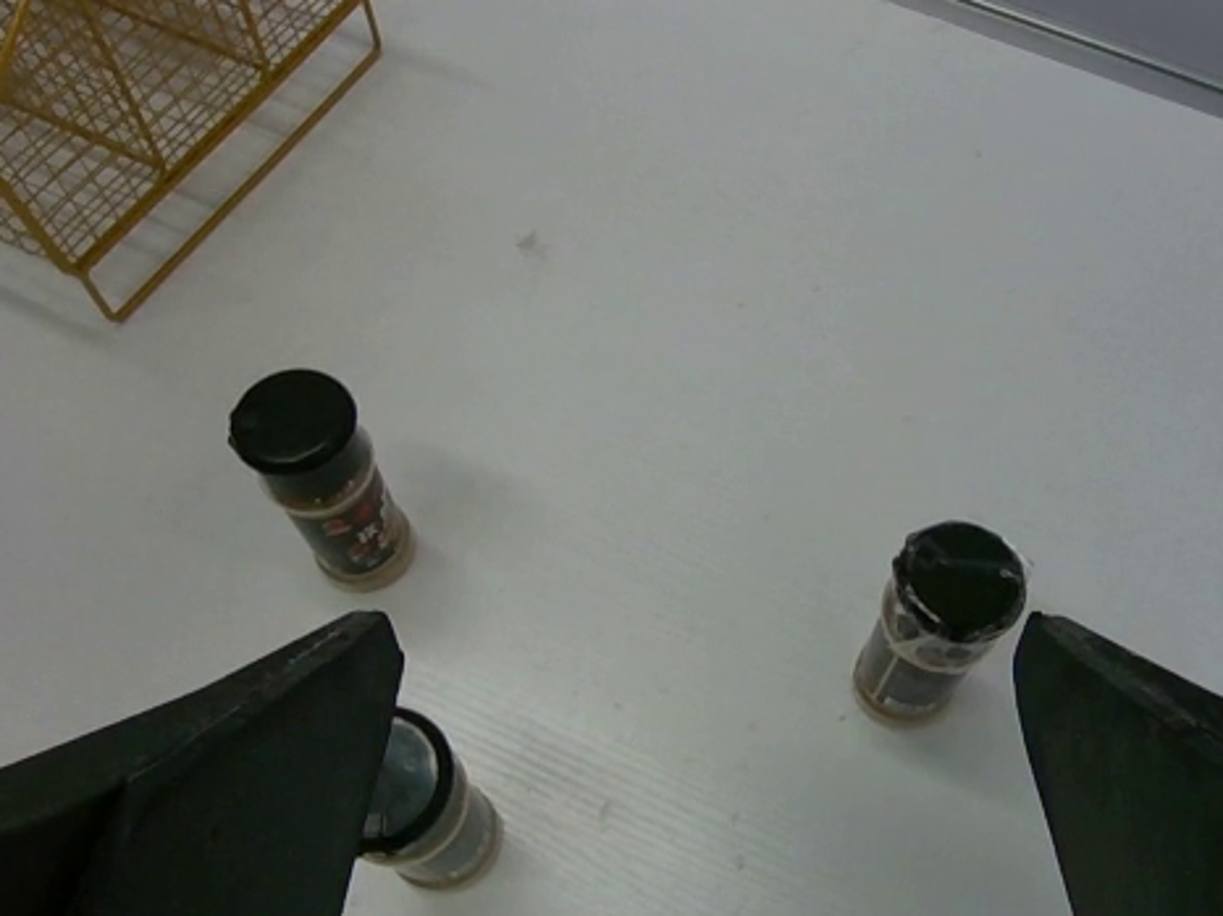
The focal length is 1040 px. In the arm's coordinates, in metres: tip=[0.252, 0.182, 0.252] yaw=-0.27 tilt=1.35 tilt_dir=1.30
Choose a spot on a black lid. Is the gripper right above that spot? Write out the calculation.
Black lid: pixel (297, 416)
Spot straight below the gripper: (685, 882)
Offset right in the picture: about -0.130 m
Offset up in the picture: about 0.130 m
Picture right, in the arm's axes = (cos(yaw), sin(yaw)) = (cos(-0.27), sin(-0.27)) = (0.964, -0.267)
Picture up, in the arm's axes = (-sin(yaw), cos(yaw)) = (0.267, 0.964)
Move = offset right * picture right + offset up * picture up = -0.130 * (0.964, -0.267) + 0.130 * (0.267, 0.964) = (-0.091, 0.160) m
New position = tip + move = (0.252, 0.182) + (-0.091, 0.160) = (0.161, 0.342) m
Distance to move = sqrt((-0.091)^2 + 0.160^2) = 0.184 m
Lined up (within 0.02 m)? 0.184 >= 0.02, so no
